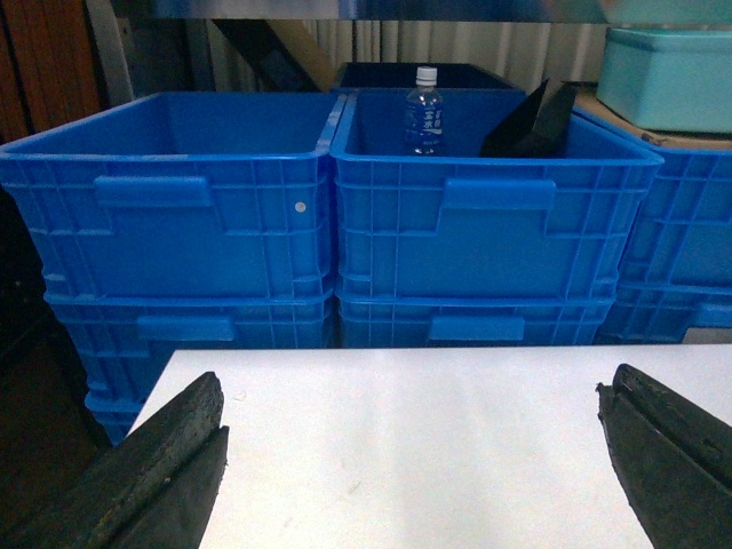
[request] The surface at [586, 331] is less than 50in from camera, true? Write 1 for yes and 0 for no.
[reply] 1
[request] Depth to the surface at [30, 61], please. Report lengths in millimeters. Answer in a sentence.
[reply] The surface at [30, 61] has a depth from the camera of 683mm.
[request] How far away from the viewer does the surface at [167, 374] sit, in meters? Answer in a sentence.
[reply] The surface at [167, 374] sits 0.471m from the camera.
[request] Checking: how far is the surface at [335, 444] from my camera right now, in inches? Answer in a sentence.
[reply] From the viewpoint of this photo, the surface at [335, 444] is 15.6in away.
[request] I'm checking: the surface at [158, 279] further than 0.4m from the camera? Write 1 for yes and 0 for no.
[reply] 1
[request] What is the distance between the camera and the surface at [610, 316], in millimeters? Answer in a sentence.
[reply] The camera sees the surface at [610, 316] at a depth of 557mm.
